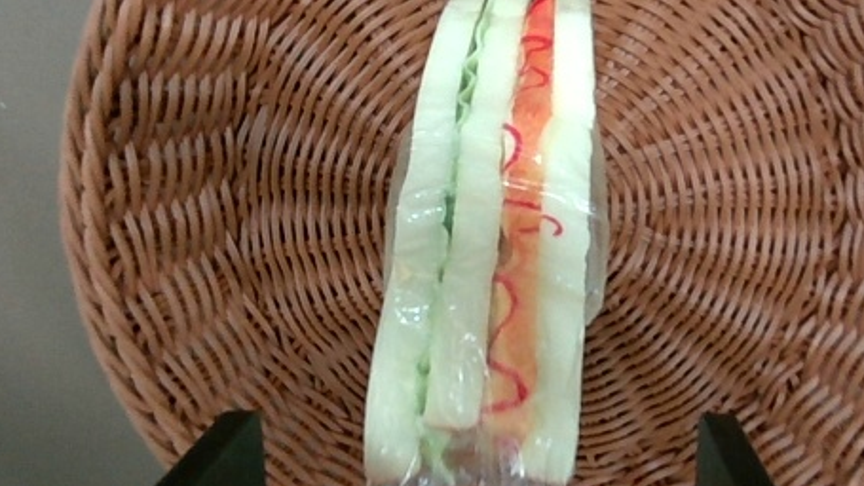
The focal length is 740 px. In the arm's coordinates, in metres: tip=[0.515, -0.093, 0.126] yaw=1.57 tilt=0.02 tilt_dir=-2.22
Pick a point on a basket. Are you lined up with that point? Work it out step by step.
Basket: at (807, 114)
Spot straight below the gripper: (486, 426)
Gap right in the image ≈ 0.105 m
Gap up in the image ≈ 0.062 m
Image right, in the arm's axes = (cos(yaw), sin(yaw)) = (cos(1.57), sin(1.57)) = (0.001, 1.000)
Image up, in the arm's axes = (-sin(yaw), cos(yaw)) = (-1.000, 0.001)
Move = gap right × image right + gap up × image up = 0.105 × (0.001, 1.000) + 0.062 × (-1.000, 0.001) = (-0.062, 0.105) m
Goal = tip + move = (0.515, -0.093) + (-0.062, 0.105) = (0.453, 0.012) m
Length of the move = √((-0.062)² + 0.105²) = 0.122 m
Lined up (within 0.02 m)? 0.122 ≥ 0.02, so no
